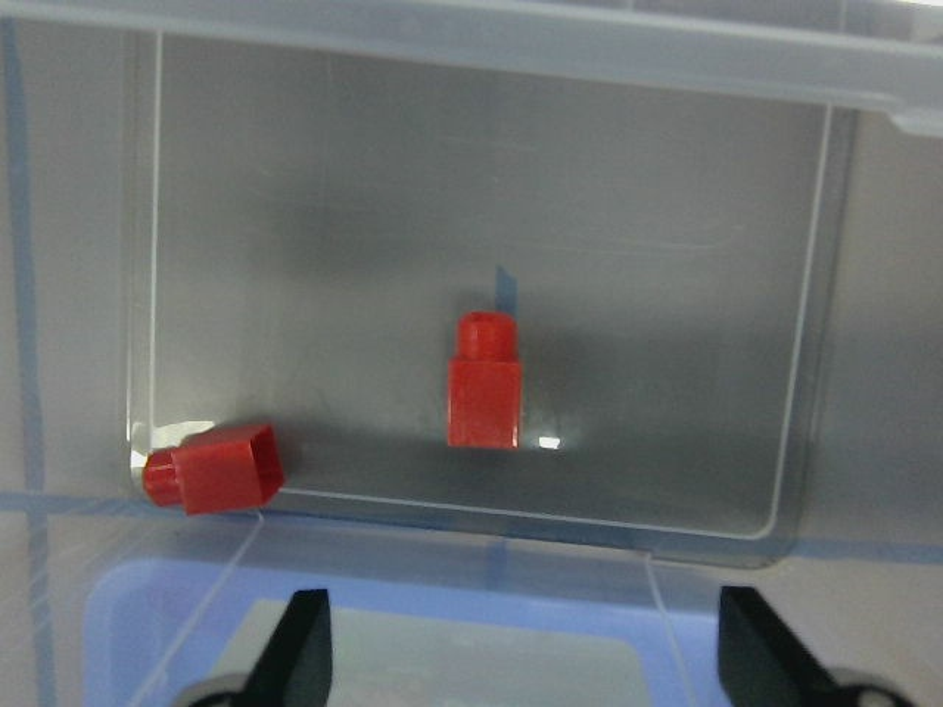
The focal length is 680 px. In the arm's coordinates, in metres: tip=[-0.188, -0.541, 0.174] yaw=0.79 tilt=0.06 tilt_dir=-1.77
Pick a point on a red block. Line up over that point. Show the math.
Red block: at (486, 374)
Going straight down, the gripper lands at: (519, 447)
Offset right in the image ≈ -0.013 m
Offset up in the image ≈ 0.032 m
Image right, in the arm's axes = (cos(yaw), sin(yaw)) = (cos(0.79), sin(0.79)) = (0.704, 0.710)
Image up, in the arm's axes = (-sin(yaw), cos(yaw)) = (-0.710, 0.704)
Move = offset right × image right + offset up × image up = -0.013 × (0.704, 0.710) + 0.032 × (-0.710, 0.704) = (-0.032, 0.013) m
Target = tip + move = (-0.188, -0.541) + (-0.032, 0.013) = (-0.220, -0.528) m
Distance to move = √((-0.032)² + 0.013²) = 0.035 m
Already lined up (within 0.02 m)? 0.035 ≥ 0.02, so no
